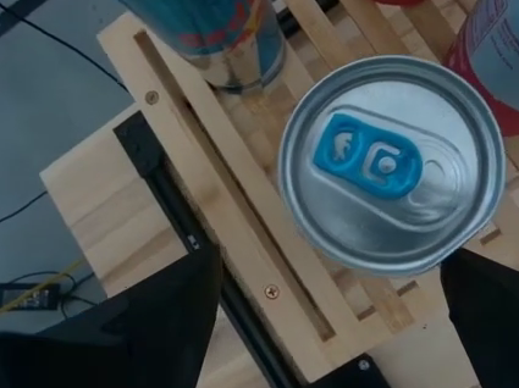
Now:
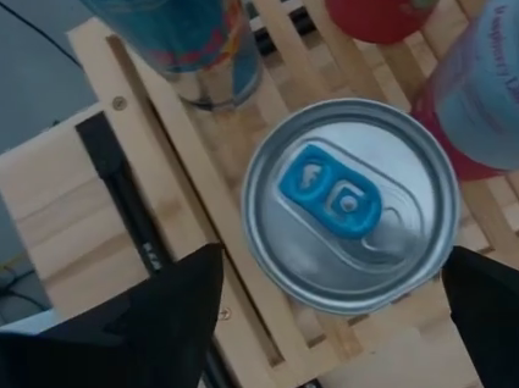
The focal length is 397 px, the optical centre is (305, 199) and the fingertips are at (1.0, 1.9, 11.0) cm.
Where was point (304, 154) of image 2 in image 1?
[334, 124]
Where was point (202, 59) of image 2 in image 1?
[226, 37]
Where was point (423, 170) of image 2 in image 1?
[461, 119]
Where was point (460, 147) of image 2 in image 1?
[500, 96]
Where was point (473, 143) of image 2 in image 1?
[513, 91]
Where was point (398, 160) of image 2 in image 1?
[433, 112]
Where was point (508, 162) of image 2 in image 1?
out of view
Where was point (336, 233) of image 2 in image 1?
[379, 196]
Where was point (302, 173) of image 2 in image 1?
[335, 143]
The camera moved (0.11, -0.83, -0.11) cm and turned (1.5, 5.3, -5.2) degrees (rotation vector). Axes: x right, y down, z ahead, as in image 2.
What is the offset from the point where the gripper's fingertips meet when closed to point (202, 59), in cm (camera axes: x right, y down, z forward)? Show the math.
Match in image 1: (226, 37)
Lens distortion: small
Corrected for the turn = (226, 37) rotated by (-1.5, -5.3, 5.2) degrees = (203, 38)
Parallax in y = 38 − 59 = -21 px
Pixels from centre = 38 − 199 = -161 px
Depth = (focal length × move down − pixels from centre × move ahead) ÷ parallax = (397 × (-0.83) − (-161) × (-0.11)) ÷ (-21) = (-329.51 − 17.71) ÷ (-21) = -347.22 ÷ (-21) = 16.5 cm
Right of the camera = (x − centre x) × depth ÷ focal length = (202 − 305) × 16.5 ÷ 397 = -4.3 cm
Down from the camera = (y − centre y) × depth ÷ focal length = (59 − 199) × 16.5 ÷ 397 = -5.8 cm
From the fingertips = (right, down, depth) − fingertips = (-4.3, -5.8, 16.5) − (1.0, 1.9, 11.0) = (-5.3, -7.7, 5.5) cm
If I closed now, would that point be between the fingertips? no
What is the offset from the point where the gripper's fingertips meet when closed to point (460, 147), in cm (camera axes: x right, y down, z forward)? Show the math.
Match in image 1: (500, 96)
Lens distortion: small
Corrected for the turn = (500, 96) rotated by (-1.5, -5.3, 5.2) degrees = (463, 127)
Parallax in y = 127 − 147 = -20 px
Pixels from centre = 127 − 199 = -72 px
Depth = (focal length × move down − pixels from centre × move ahead) ÷ parallax = (397 × (-0.83) − (-72) × (-0.11)) ÷ (-20) = (-329.51 − 7.92) ÷ (-20) = -337.43 ÷ (-20) = 16.9 cm
Right of the camera = (x − centre x) × depth ÷ focal length = (460 − 305) × 16.9 ÷ 397 = 6.6 cm
Down from the camera = (y − centre y) × depth ÷ focal length = (147 − 199) × 16.9 ÷ 397 = -2.2 cm
From the fingertips = (right, down, depth) − fingertips = (6.6, -2.2, 16.9) − (1.0, 1.9, 11.0) = (5.6, -4.1, 5.9) cm
If I closed now, would that point be between the fingertips? no
